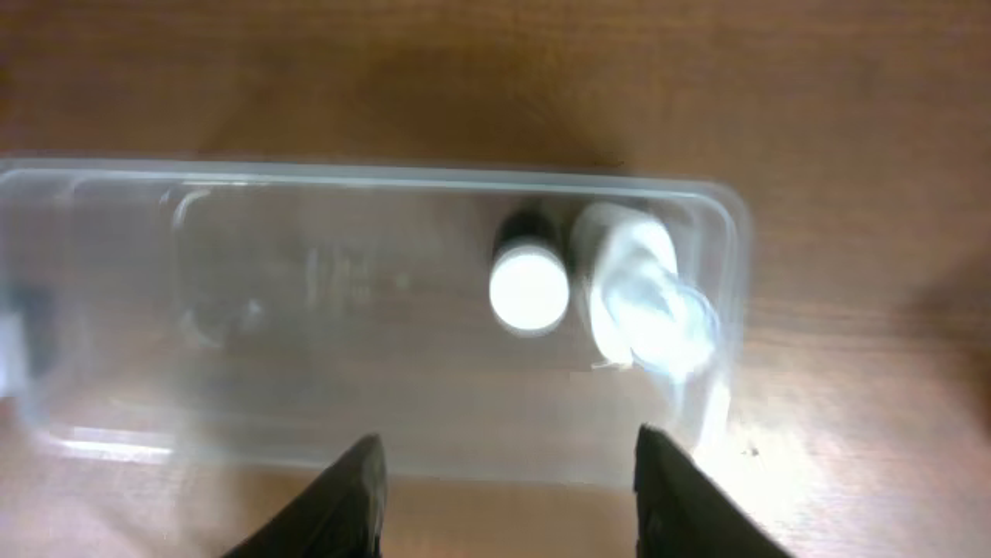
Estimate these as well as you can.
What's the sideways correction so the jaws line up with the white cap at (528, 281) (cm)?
Measured sideways from the fingers, the position of the white cap at (528, 281) is 1.3cm to the right.
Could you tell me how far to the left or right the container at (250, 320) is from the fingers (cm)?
In the left-right direction, the container at (250, 320) is displaced from the claw by 15.6cm to the left.
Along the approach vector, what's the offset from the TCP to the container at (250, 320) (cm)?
Along where the gripper points, the separation between its tips and the container at (250, 320) is 20.8cm.
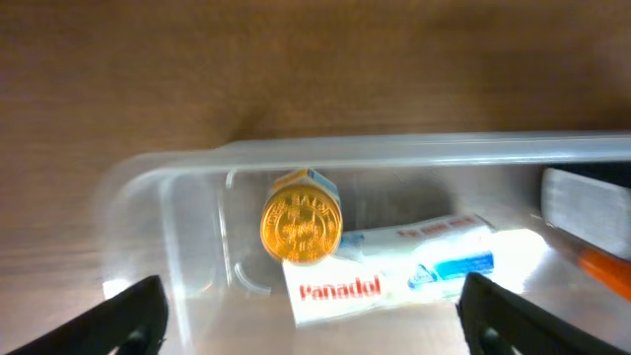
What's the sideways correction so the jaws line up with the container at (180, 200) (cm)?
Measured sideways from the fingers, the position of the container at (180, 200) is 9.0cm to the left.
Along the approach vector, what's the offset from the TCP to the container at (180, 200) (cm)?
Along where the gripper points, the separation between its tips and the container at (180, 200) is 11.5cm.
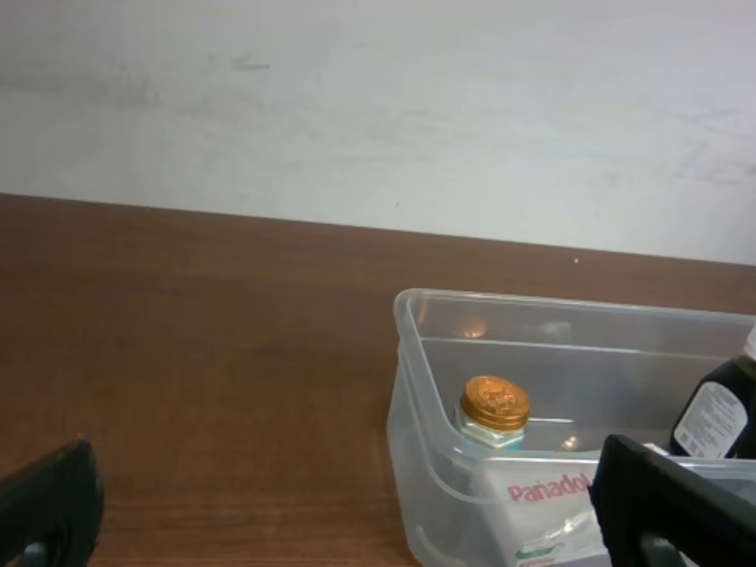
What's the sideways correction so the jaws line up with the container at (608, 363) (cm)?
Measured sideways from the fingers, the position of the container at (608, 363) is 17.6cm to the right.
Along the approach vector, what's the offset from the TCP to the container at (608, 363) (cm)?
Along where the gripper points, the separation between its tips and the container at (608, 363) is 22.0cm.
